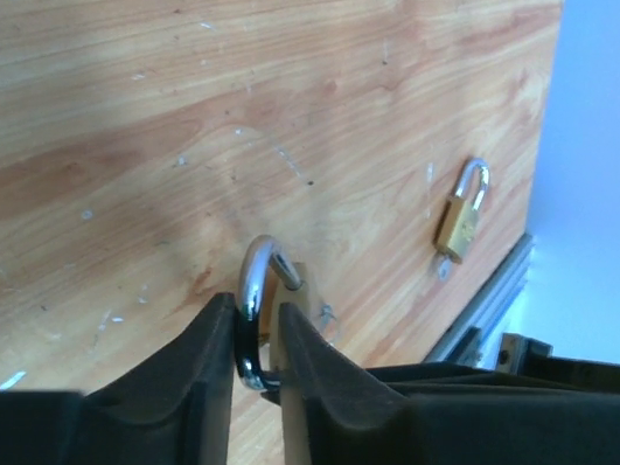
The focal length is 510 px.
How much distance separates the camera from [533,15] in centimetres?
45.9

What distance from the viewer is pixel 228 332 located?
116 millimetres

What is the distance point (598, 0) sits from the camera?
0.58 meters

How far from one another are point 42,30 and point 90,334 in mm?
93

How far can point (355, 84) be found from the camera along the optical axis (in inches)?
9.97

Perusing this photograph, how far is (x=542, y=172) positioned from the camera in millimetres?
684

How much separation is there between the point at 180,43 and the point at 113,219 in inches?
2.38

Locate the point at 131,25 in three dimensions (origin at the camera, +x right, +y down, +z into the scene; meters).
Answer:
(-0.053, -0.061, 0.145)

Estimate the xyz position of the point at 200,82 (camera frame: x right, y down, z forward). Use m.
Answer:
(-0.038, -0.052, 0.171)

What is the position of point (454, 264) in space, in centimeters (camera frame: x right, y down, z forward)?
(12.5, 2.8, 45.6)

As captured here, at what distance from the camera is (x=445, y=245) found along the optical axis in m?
0.39

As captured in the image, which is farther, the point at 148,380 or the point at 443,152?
the point at 443,152

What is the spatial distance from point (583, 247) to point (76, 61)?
2.297ft

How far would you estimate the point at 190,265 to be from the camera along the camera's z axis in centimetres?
18.9

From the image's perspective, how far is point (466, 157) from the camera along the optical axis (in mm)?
412

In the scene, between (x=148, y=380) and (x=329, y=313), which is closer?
(x=148, y=380)

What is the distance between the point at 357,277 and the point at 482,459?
277 millimetres

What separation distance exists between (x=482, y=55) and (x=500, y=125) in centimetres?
9.6

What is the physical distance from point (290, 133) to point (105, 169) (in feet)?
0.30

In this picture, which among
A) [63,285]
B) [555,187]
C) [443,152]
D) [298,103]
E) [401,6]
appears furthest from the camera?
[555,187]

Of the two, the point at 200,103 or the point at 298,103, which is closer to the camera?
the point at 200,103

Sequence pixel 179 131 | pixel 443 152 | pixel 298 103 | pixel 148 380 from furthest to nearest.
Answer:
pixel 443 152, pixel 298 103, pixel 179 131, pixel 148 380

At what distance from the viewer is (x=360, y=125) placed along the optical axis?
26.6cm
